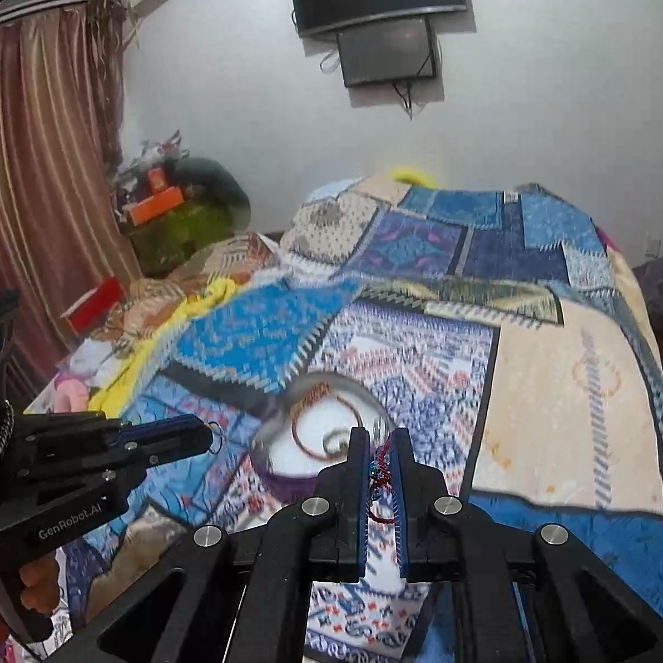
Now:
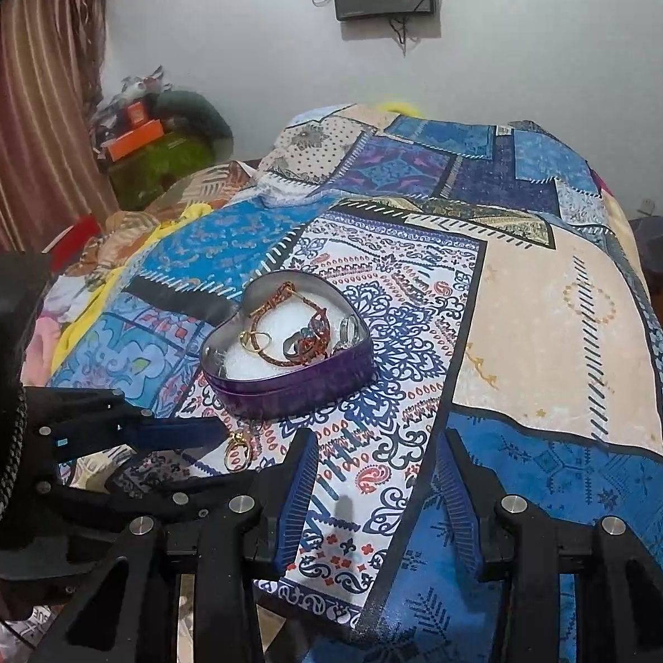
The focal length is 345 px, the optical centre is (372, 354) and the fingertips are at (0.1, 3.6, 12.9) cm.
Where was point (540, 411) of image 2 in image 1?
[550, 488]
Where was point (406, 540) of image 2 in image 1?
[434, 605]
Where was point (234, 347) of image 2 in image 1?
[278, 441]
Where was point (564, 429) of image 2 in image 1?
[571, 501]
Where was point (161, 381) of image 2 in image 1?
[206, 466]
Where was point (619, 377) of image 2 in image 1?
[623, 447]
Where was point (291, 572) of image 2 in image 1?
[338, 633]
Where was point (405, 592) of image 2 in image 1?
[435, 644]
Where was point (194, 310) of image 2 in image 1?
[233, 400]
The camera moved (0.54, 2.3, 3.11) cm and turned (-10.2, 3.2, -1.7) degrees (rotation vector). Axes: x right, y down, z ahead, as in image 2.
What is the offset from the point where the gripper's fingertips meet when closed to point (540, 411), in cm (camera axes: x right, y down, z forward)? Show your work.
Match in image 1: (550, 488)
Lens distortion: too large to triangulate
Depth by eye: about 19.2 cm
Right of the camera: about 10.3 cm
Down from the camera: about 3.5 cm
Offset = (right, down, depth) - fingertips = (10.3, 3.5, 19.2) - (0.1, 3.6, 12.9) = (10.2, -0.1, 6.3) cm
Is that point where the fingertips would close? no
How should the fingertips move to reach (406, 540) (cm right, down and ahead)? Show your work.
Match in image 1: (434, 605)
Lens distortion: too large to triangulate
Depth by eye: about 13.0 cm
Right of the camera: about 1.4 cm
Down from the camera: about 7.9 cm
Offset = (right, down, depth) - fingertips = (1.4, 7.9, 13.0) - (0.1, 3.6, 12.9) = (1.3, 4.3, 0.1) cm
Is that point where the fingertips would close? no
